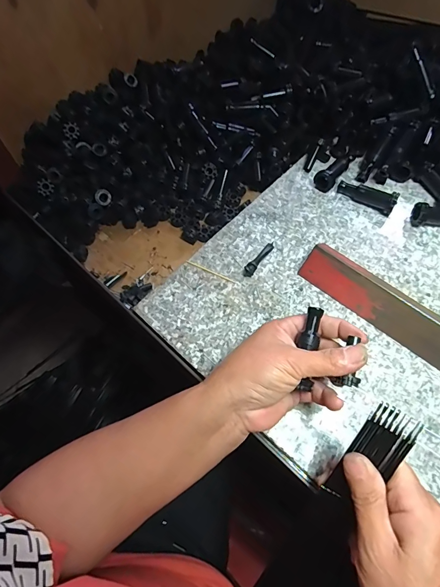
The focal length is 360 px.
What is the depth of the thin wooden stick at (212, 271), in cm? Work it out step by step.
Edge pixels: (186, 261), (237, 283)
Physical size ≈ 6.0 cm
Apparent size = sqrt((237 - 186)^2 + (283 - 261)^2) = 56 px
Depth = focal length * physical size / apparent size = 360 * 6.0 / 56 = 38.6 cm
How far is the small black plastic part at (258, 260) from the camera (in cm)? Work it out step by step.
Edge pixels: (271, 243), (244, 277)
Physical size ≈ 4.6 cm
Apparent size = sqrt((271 - 244)^2 + (277 - 243)^2) = 43 px
Depth = focal length * physical size / apparent size = 360 * 4.6 / 43 = 38.5 cm
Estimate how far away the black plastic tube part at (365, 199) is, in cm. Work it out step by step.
Edge pixels: (336, 191), (395, 204)
Physical size ≈ 6.9 cm
Apparent size = sqrt((395 - 336)^2 + (204 - 191)^2) = 60 px
Depth = focal length * physical size / apparent size = 360 * 6.9 / 60 = 41.4 cm
